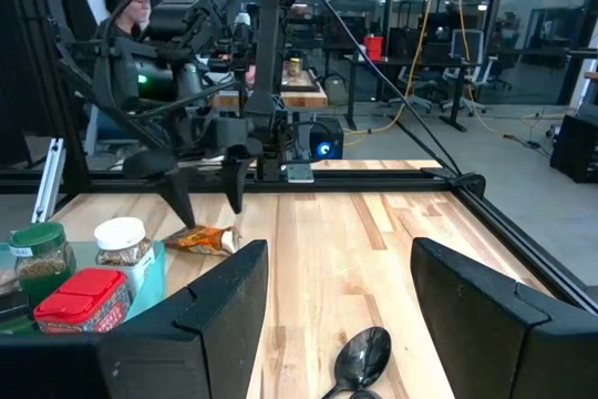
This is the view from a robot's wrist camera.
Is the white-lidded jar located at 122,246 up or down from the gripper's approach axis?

down

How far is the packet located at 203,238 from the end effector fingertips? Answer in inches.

17.4 in

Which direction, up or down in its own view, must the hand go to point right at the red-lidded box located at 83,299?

down

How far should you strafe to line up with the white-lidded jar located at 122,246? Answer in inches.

left by 8.0 in

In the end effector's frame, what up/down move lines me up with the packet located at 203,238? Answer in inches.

down by 7.0 in

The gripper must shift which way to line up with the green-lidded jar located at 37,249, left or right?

left

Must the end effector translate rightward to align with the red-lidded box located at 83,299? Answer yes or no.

no

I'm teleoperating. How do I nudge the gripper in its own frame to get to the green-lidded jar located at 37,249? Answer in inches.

left by 10.8 in, down by 4.3 in, forward by 8.1 in

